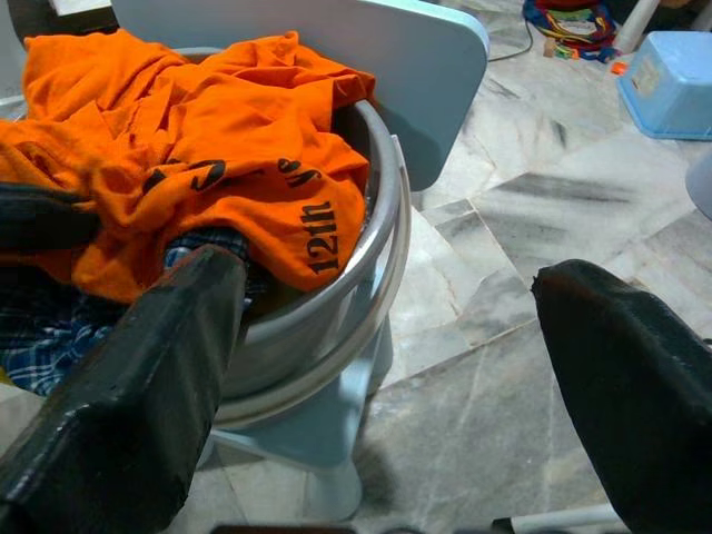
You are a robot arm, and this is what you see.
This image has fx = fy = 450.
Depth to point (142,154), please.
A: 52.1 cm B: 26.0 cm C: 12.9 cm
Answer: B
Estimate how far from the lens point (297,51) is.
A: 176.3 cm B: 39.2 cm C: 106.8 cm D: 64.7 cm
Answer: B
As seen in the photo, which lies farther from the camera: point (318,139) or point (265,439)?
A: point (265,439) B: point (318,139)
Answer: A
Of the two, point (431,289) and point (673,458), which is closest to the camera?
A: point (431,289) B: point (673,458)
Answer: B
